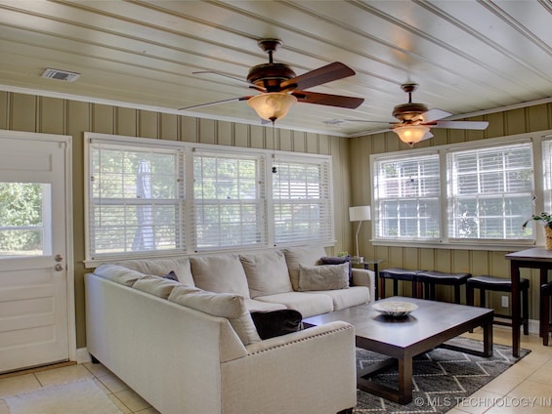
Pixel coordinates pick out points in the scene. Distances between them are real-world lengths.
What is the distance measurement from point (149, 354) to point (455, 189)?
412 cm

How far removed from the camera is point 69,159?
4.04m

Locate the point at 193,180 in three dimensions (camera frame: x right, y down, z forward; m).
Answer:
(-0.91, -0.30, 4.84)

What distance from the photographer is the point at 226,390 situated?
2.13 metres

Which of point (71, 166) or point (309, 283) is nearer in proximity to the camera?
point (71, 166)

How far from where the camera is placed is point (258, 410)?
224 cm

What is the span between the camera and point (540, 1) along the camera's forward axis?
2.43 meters

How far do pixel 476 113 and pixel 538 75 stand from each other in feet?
4.39

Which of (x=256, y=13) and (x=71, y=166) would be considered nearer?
(x=256, y=13)

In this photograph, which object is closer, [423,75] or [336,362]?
[336,362]

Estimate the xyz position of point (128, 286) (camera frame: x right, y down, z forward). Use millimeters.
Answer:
(-1096, 592, 3259)

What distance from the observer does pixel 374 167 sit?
623 centimetres

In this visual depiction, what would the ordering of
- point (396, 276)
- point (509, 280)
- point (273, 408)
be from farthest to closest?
1. point (396, 276)
2. point (509, 280)
3. point (273, 408)

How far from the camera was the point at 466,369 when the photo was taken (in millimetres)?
3579

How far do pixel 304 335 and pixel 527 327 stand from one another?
3287 millimetres

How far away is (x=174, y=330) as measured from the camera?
252 centimetres

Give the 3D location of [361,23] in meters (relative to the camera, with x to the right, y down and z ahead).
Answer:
(0.52, -1.11, 2.65)

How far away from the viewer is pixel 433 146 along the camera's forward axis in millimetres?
5547

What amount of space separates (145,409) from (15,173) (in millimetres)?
2295

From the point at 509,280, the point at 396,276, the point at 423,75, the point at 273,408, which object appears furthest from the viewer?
the point at 396,276

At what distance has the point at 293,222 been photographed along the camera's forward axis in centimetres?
576

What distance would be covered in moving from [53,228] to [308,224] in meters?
3.15

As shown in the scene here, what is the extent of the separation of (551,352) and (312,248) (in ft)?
8.82
